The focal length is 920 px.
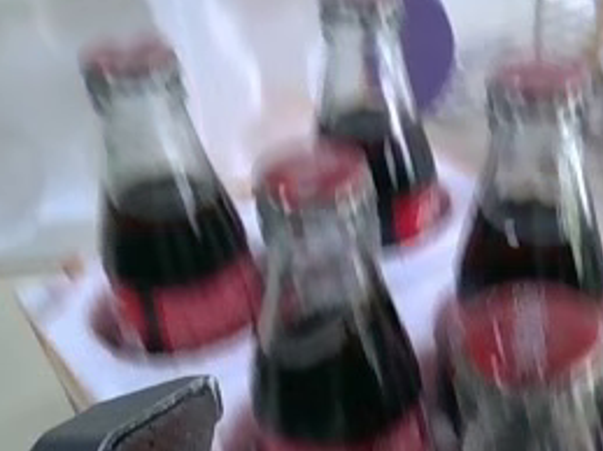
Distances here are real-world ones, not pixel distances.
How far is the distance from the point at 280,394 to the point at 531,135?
0.10m

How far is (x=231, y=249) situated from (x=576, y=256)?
11.2cm

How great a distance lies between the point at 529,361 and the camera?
0.16 metres

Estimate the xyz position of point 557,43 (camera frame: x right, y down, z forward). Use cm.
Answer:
(16.4, -11.6, 59.1)

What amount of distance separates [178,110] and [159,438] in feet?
0.71

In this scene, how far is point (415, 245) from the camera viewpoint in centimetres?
34.3

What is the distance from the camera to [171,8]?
44.8 cm

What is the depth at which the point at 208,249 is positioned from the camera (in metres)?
0.30

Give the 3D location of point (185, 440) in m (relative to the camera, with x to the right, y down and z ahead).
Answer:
(-0.012, 0.022, 0.091)

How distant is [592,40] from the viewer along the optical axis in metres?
0.56

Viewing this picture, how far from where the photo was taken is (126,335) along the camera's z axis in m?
0.31

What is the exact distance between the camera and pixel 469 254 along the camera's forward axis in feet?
0.91

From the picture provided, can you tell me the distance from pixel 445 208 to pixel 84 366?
0.15 meters

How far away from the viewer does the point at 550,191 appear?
0.851ft

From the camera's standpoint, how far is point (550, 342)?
16.3 cm

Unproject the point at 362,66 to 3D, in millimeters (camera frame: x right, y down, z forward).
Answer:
(22, -56, 334)
